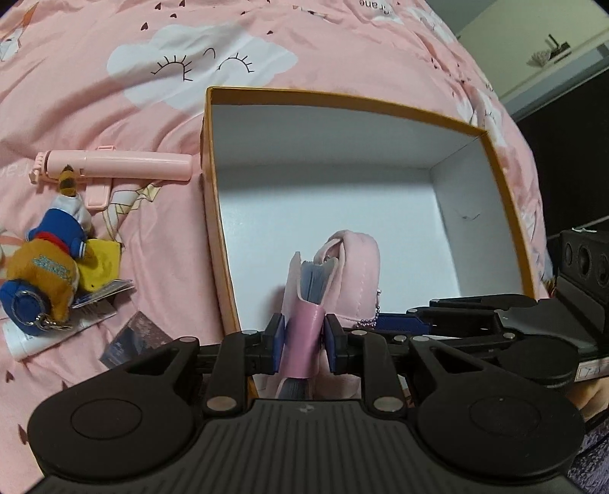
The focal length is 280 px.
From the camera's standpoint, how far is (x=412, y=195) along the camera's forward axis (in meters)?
0.363

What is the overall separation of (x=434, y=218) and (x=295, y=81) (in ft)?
0.856

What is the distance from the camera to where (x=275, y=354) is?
108mm

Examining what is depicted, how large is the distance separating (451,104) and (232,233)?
1.427 feet

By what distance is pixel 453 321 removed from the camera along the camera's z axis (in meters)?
0.175

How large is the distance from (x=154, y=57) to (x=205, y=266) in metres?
0.262

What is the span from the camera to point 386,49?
389 millimetres

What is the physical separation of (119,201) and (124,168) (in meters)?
0.034

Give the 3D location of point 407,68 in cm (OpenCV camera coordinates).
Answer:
(16.8, -29.9, 37.0)

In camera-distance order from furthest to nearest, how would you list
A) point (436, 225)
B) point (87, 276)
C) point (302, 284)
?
point (436, 225) → point (87, 276) → point (302, 284)

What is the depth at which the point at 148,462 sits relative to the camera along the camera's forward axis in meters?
0.036

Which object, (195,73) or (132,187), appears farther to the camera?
(195,73)

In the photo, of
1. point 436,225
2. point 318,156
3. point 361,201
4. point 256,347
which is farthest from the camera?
point 436,225

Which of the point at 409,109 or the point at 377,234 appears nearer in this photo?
the point at 409,109

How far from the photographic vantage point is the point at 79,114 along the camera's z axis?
0.210 metres

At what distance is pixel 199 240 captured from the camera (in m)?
0.237

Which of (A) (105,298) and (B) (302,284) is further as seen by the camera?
(A) (105,298)

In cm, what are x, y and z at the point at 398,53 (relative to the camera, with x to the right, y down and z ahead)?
(17.2, -36.4, 40.5)

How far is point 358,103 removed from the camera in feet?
0.681

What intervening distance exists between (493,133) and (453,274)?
31.7 centimetres

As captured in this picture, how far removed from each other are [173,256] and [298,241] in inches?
4.73

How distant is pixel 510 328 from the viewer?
12.1cm

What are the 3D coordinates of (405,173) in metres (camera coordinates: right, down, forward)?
(0.140, -0.108, 0.367)
